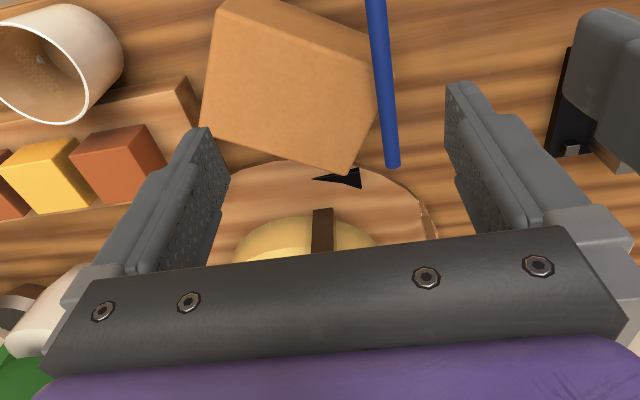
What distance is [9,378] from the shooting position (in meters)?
0.480

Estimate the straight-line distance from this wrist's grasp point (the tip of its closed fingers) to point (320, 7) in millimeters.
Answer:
277

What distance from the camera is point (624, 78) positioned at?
0.095m

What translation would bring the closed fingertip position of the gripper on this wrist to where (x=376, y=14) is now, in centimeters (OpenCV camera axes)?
(3.9, -11.1, 11.7)

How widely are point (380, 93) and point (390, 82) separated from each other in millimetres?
12

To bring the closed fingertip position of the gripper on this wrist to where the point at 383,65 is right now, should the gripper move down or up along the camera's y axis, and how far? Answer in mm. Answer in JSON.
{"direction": "up", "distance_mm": 82}

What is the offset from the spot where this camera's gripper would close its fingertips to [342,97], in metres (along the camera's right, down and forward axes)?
(0.017, -0.066, 0.176)

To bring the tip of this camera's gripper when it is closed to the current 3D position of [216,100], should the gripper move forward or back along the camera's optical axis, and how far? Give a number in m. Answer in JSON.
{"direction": "forward", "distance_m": 0.180}

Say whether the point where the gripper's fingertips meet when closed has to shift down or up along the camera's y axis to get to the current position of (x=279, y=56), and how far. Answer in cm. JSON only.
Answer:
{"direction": "up", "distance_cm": 9.4}

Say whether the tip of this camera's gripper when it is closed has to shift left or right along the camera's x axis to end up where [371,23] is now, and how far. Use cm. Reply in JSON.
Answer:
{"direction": "right", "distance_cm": 3.6}

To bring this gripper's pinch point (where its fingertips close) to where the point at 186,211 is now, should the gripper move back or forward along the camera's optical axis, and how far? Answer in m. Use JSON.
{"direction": "back", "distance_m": 0.030}

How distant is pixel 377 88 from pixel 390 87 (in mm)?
11

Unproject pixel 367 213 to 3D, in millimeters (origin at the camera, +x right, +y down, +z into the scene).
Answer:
(69, 20, 520)

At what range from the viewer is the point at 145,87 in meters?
0.408

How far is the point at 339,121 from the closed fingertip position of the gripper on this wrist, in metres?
0.198

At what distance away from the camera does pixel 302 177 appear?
48.8 cm

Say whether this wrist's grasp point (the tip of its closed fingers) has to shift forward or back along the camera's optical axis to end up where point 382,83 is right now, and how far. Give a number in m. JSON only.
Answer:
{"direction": "forward", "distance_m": 0.151}

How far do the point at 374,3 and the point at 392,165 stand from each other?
14.7cm

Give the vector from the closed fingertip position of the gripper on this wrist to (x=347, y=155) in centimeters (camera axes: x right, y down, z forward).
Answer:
(2.5, -1.8, 21.6)

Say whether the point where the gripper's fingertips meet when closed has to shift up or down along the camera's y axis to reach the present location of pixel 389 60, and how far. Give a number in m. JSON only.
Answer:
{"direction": "up", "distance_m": 0.086}
